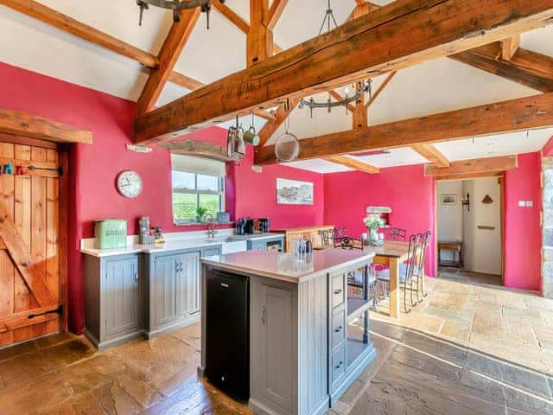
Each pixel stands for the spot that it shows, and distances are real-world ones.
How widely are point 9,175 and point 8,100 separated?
2.31 ft

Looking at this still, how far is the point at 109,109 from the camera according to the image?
3109 millimetres

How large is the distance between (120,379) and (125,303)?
32.3 inches

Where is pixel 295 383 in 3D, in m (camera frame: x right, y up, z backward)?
(0.11, -1.05, -1.62)

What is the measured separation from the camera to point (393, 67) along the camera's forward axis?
1.60 metres

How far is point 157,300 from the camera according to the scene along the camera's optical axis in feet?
9.58

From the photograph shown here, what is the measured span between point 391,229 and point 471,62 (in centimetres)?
387

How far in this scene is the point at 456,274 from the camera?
5914mm

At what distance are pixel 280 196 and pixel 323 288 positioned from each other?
393 centimetres

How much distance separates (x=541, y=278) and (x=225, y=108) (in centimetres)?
562

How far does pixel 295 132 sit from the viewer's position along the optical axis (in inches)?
185

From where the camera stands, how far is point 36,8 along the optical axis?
7.06 ft

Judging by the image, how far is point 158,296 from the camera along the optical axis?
9.60 ft

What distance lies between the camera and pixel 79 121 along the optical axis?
2.89m

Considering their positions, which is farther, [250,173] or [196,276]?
[250,173]

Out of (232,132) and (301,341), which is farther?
(232,132)

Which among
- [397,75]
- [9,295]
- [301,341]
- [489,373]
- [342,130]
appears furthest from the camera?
[342,130]

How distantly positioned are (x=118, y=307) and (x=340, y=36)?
3.08 m

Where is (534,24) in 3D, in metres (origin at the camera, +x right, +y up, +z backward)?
(1.18, 0.83, -1.24)

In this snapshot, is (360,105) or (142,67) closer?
(142,67)

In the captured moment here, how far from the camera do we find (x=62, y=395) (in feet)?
6.51

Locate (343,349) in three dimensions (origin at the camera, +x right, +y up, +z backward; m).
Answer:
(0.51, -1.08, -2.06)

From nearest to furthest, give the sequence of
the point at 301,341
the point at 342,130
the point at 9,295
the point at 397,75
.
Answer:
1. the point at 301,341
2. the point at 9,295
3. the point at 397,75
4. the point at 342,130
